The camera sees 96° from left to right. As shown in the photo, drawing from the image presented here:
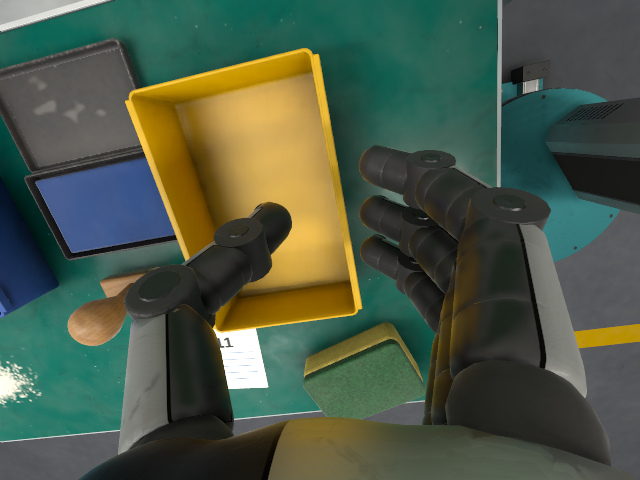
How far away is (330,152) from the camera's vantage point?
0.171m

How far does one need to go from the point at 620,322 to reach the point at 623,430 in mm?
589

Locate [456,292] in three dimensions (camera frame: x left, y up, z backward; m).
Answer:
(-0.029, -0.011, -0.061)

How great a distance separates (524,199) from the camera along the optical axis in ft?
0.239

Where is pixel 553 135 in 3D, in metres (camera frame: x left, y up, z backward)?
(-0.519, 0.232, -0.641)

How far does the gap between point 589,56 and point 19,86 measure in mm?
1217

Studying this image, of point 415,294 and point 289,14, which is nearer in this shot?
point 415,294

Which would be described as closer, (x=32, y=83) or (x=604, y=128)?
(x=32, y=83)

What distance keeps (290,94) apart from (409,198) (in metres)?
0.145

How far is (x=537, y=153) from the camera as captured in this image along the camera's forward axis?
26.51 inches

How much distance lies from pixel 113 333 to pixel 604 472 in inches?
10.04

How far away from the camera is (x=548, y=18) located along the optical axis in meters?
0.787

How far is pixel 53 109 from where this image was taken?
217 mm

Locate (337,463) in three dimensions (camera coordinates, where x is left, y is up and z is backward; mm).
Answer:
(-2, -24, -31)

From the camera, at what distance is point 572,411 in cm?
3.6

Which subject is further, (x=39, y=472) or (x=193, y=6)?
(x=39, y=472)

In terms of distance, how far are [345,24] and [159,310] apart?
0.674 ft

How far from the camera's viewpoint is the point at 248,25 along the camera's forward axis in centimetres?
19.4

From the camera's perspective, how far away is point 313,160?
0.220 m

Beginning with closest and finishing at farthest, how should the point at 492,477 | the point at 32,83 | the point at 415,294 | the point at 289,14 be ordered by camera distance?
1. the point at 492,477
2. the point at 415,294
3. the point at 289,14
4. the point at 32,83

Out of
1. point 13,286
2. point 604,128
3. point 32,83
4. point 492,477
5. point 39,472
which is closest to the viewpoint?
point 492,477

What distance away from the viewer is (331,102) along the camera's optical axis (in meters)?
0.207

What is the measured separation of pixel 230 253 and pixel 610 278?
142.3 cm
